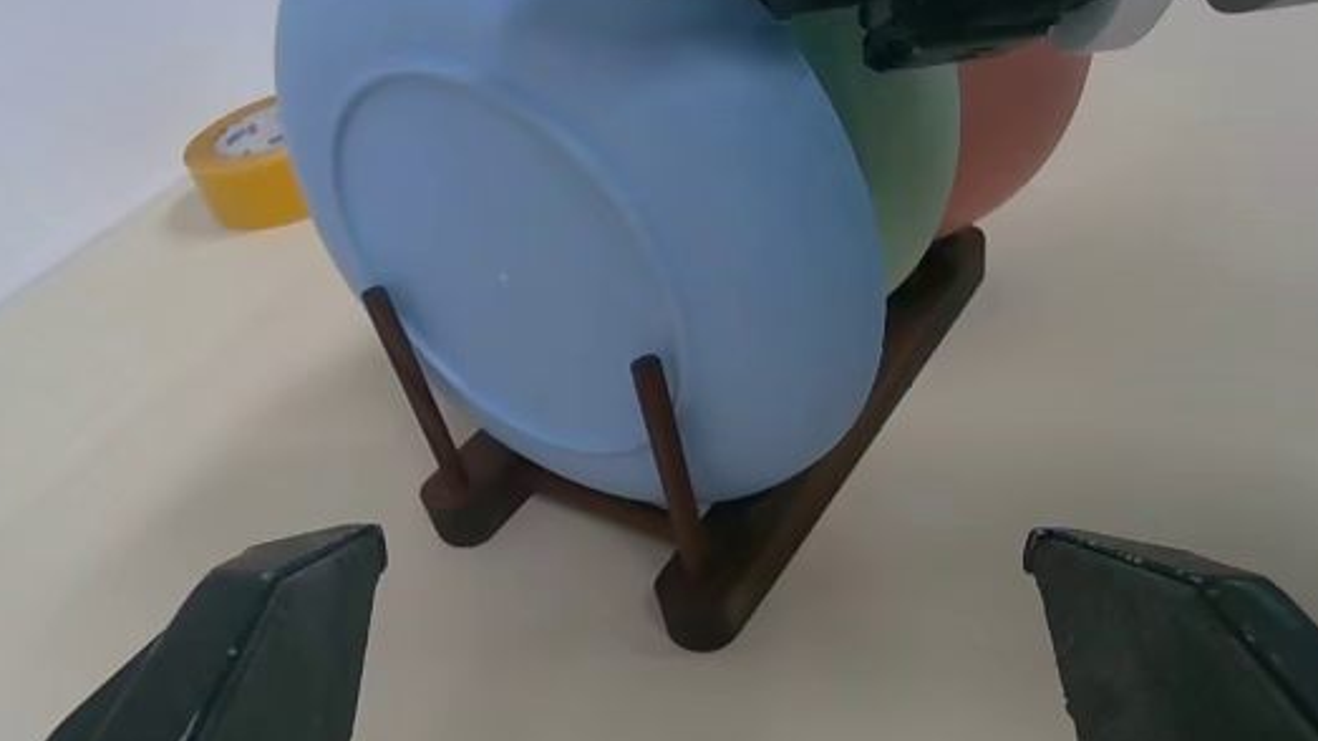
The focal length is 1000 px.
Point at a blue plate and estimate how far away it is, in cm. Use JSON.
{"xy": [583, 172], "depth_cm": 19.9}
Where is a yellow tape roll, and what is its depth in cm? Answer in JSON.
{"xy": [240, 167], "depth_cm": 52.4}
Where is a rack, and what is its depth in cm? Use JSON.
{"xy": [734, 545], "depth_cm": 27.5}
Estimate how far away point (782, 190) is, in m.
0.194
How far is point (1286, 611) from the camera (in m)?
0.074
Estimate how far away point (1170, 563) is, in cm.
8.3
